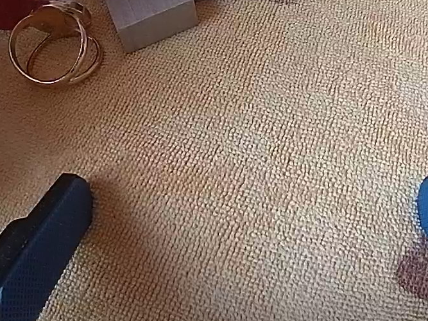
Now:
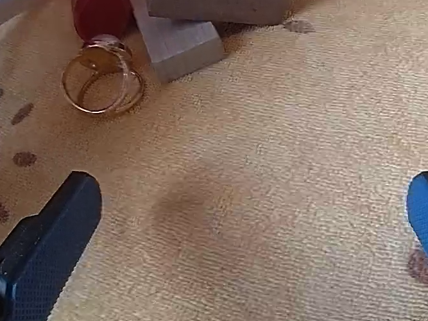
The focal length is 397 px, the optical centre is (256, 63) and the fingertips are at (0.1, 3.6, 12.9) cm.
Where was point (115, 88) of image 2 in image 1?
[70, 55]
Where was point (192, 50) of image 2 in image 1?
[162, 15]
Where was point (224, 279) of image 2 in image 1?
[189, 285]
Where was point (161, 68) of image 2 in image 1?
[126, 35]
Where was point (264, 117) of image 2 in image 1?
[239, 98]
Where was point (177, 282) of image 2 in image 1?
[136, 285]
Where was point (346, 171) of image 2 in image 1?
[330, 164]
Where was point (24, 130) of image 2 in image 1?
out of view
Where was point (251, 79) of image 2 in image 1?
[225, 52]
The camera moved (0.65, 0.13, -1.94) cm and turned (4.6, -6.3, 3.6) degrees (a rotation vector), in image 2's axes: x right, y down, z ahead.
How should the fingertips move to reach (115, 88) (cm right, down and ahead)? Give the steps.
Same point in image 1: (70, 55)
Lens distortion: too large to triangulate
Estimated depth ≈ 16.8 cm
Right of the camera ≈ -6.2 cm
Down from the camera ≈ 1.1 cm
From the fingertips = (right, down, depth) − fingertips = (-6.2, 1.1, 16.8) − (0.1, 3.6, 12.9) = (-6.3, -2.5, 3.9) cm
Would the fingertips close on that exact spot? no
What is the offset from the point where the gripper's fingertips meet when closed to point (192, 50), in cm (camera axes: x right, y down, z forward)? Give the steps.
Same point in image 1: (162, 15)
Lens distortion: too large to triangulate
Estimated depth ≈ 16.1 cm
Right of the camera = (x − centre x) × depth / focal length = (192 − 256) × 16.1 / 397 = -2.6 cm
Down from the camera = (y − centre y) × depth / focal length = (50 − 63) × 16.1 / 397 = -0.5 cm
From the fingertips = (right, down, depth) − fingertips = (-2.6, -0.5, 16.1) − (0.1, 3.6, 12.9) = (-2.7, -4.1, 3.2) cm
Would the fingertips close on that exact spot? no
